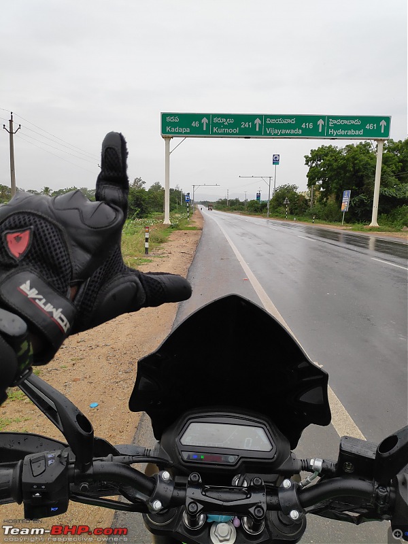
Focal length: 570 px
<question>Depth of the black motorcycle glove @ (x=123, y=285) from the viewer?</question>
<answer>Approximately 633 millimeters.</answer>
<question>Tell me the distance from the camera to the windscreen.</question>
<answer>815 millimeters.</answer>
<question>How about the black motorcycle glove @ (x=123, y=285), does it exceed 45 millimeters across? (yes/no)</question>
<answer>Yes</answer>
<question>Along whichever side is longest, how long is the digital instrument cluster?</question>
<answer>It measures roughly 172 millimeters.</answer>
